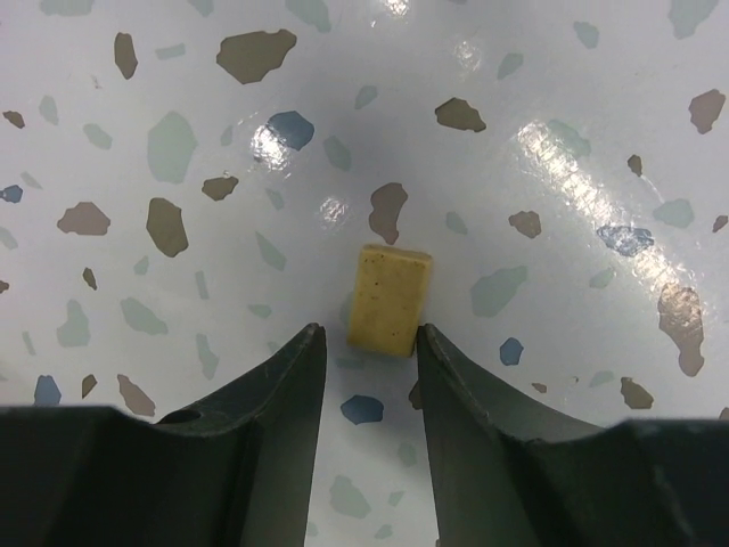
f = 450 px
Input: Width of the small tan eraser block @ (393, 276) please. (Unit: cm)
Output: To grasp the small tan eraser block @ (393, 276), the gripper must open about 2.2 centimetres.
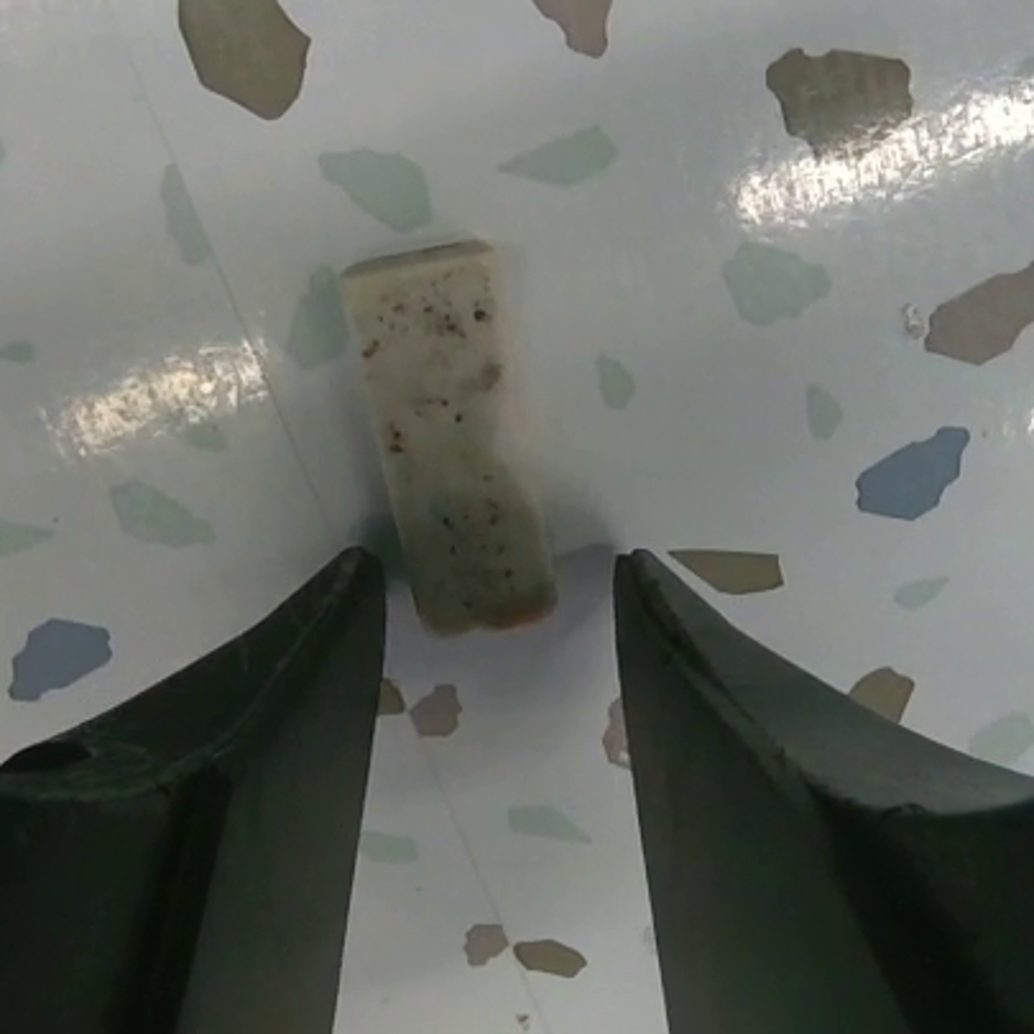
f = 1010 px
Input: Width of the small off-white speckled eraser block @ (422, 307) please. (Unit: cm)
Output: To grasp the small off-white speckled eraser block @ (422, 307), the gripper must open about 1.9 centimetres.
